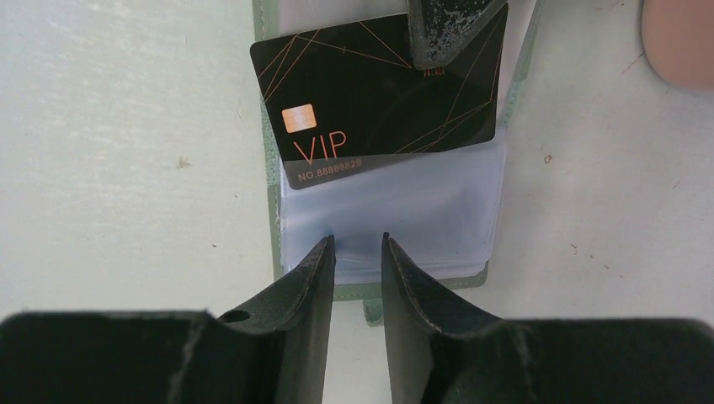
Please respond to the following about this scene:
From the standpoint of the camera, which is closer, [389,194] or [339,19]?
[339,19]

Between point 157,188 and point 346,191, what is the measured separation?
2.87 inches

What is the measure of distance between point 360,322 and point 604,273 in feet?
0.47

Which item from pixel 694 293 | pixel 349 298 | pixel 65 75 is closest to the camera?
pixel 65 75

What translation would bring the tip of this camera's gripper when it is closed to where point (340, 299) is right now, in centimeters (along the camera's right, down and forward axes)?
(-0.8, 2.9, 2.4)

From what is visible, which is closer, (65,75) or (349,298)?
(65,75)

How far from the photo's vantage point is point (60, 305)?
14.6 centimetres

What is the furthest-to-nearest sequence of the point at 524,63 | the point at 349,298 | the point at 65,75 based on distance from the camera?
the point at 349,298
the point at 524,63
the point at 65,75

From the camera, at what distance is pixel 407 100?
0.13 m

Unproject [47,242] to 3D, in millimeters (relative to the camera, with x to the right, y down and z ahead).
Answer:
(-119, 16, 137)

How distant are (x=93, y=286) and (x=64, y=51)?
89 mm

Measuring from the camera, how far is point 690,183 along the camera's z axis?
0.652 feet

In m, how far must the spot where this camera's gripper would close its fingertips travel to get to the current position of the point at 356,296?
0.04

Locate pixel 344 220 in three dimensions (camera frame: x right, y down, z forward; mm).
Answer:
(-6, 8, 149)

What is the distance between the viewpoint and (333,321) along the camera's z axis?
17.8 centimetres

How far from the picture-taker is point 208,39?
0.12m

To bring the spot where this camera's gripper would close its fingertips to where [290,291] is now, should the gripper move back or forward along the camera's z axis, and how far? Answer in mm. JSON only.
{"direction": "back", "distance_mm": 62}

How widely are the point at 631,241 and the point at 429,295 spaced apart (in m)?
0.18

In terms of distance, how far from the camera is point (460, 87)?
0.13 m

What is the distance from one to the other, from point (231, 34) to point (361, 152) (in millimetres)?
62

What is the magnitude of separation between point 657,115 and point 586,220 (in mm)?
61

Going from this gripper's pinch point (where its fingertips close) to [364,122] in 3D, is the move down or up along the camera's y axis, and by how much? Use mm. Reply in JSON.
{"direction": "up", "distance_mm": 46}

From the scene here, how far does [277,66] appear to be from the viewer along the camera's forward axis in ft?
0.39

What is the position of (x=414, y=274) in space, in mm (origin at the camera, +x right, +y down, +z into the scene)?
(15, 20, 100)

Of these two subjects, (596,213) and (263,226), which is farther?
(596,213)

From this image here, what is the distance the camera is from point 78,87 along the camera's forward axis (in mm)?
122

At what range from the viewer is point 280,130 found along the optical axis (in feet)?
0.42
